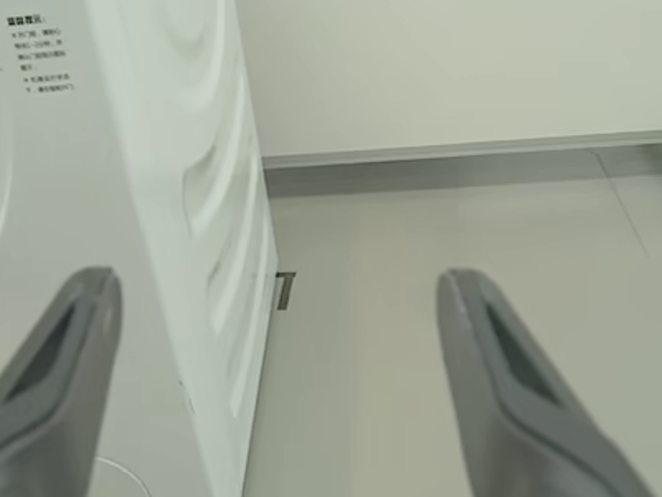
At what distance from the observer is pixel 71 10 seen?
430mm

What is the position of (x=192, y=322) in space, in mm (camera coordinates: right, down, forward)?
(-100, 54, 574)

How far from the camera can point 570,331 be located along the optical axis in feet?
2.935

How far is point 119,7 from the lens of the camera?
465mm

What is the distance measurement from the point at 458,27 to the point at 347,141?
20.6cm

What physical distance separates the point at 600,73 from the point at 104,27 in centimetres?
79.9

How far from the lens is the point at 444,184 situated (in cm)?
123.8

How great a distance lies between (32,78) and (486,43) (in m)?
0.736

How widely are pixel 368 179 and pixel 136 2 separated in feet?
2.596

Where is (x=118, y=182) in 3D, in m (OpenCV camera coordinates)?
(-0.128, -0.040, 0.479)

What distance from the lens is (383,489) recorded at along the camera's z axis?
715 mm

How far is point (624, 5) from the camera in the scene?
3.412 feet

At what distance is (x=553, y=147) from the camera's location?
113.9 centimetres

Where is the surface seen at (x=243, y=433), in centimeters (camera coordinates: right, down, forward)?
(-8.0, 16.8, 72.1)

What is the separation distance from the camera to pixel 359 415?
807mm

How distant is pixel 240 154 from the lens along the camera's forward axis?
0.841 m
